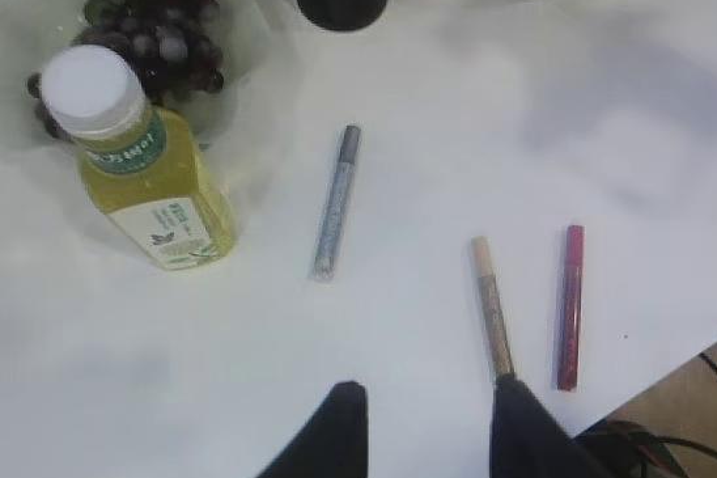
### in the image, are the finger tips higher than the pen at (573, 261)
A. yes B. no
B

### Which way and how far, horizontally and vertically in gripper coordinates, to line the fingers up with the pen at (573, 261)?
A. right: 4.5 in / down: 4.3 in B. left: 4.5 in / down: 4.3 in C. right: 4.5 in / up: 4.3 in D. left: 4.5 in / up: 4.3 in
A

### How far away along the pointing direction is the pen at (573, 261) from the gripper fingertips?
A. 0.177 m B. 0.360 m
B

